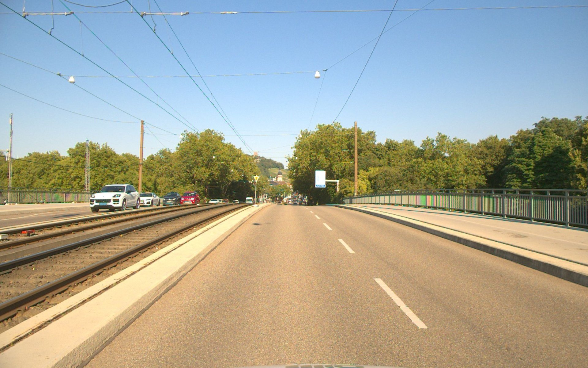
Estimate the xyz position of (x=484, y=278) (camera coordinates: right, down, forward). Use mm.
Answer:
(3108, 1556, 8263)

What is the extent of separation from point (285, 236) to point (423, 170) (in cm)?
6667

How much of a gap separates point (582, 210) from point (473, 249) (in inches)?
247

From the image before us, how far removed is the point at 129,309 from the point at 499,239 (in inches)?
396

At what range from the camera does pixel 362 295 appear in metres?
6.91

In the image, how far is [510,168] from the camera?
257 ft

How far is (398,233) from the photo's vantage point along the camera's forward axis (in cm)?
1563

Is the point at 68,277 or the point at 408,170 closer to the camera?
the point at 68,277

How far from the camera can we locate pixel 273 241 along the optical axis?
12.9 metres

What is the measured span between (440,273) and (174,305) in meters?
4.77

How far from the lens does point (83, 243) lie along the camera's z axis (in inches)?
435

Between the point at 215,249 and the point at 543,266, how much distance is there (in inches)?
267

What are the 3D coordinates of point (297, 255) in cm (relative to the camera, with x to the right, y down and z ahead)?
(-3, 151, 1056)

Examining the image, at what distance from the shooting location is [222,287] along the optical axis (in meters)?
7.32

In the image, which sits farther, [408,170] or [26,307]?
[408,170]

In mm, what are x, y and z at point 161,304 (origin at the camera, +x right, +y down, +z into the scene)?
(-1736, 1485, 6259)

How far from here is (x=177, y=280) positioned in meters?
7.64

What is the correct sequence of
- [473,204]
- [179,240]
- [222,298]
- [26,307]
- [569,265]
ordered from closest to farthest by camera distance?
[26,307] < [222,298] < [569,265] < [179,240] < [473,204]

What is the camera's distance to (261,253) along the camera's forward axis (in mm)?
10893

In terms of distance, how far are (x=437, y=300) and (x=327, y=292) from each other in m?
1.50

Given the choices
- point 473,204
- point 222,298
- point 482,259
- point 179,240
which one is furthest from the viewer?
point 473,204

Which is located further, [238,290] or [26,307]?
[238,290]

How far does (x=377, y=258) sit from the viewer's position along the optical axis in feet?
33.9
